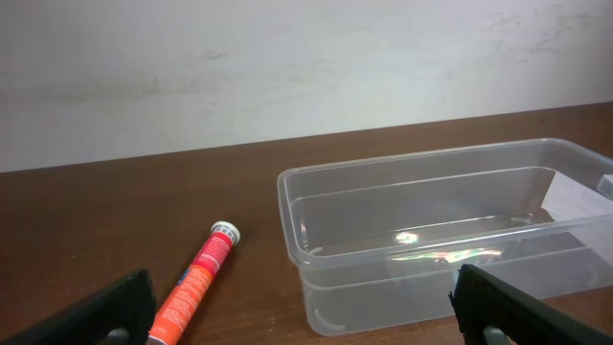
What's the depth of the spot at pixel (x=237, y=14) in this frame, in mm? Estimated at 525 mm.
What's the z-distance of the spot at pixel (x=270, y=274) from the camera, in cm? That's 32.6 cm.
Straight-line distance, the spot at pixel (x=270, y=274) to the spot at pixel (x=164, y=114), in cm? Roughly 40.5 cm.
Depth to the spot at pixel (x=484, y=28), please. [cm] Approximately 60.5 cm.
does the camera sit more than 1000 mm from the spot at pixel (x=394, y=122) No
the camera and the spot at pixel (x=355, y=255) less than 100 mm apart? No
